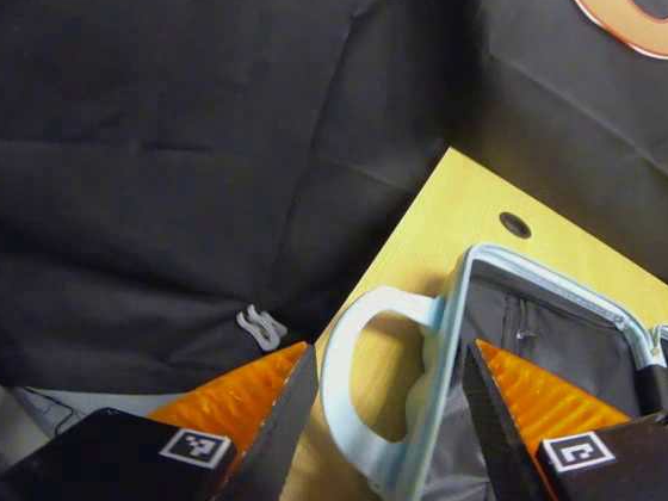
Depth to the spot at pixel column 544, row 8, please. (Unit: cm)
39.7 centimeters.
How much further away from here is the spot at pixel column 169, row 288 than the wooden table at column 465, row 198? (Unit: cm)
27.9 centimeters.
Now find how far the spot at pixel column 258, row 433 is from the wooden table at column 465, row 198. (Unit: cm)
44.7 centimeters.
Estimate the camera's range to the spot at pixel column 470, row 239. (Unit: cm)
39.8 centimeters.
So how far is the spot at pixel column 544, row 8 from the spot at pixel column 229, row 19? (Unit: cm)
47.3 centimeters.
